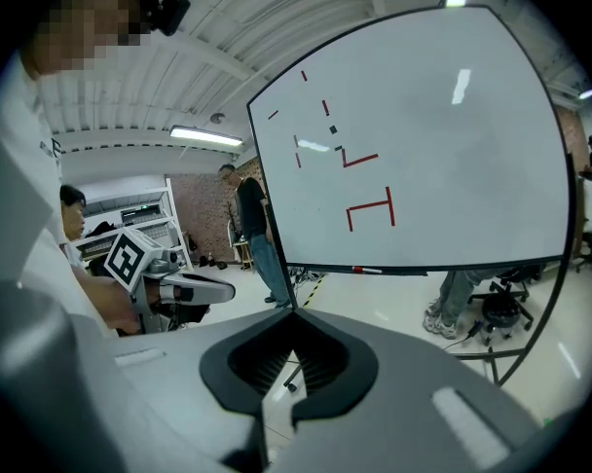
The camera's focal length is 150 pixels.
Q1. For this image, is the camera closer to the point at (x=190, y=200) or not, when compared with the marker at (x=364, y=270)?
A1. No

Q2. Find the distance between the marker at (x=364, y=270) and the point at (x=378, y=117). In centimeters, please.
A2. approx 50.6 cm

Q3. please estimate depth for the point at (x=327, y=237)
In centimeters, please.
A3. Maybe 57.1 cm.

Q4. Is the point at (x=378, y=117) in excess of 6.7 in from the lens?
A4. Yes

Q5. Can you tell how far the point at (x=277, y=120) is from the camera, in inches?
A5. Maybe 21.4 in.

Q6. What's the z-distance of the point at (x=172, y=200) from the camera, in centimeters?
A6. 167.8 cm or so.

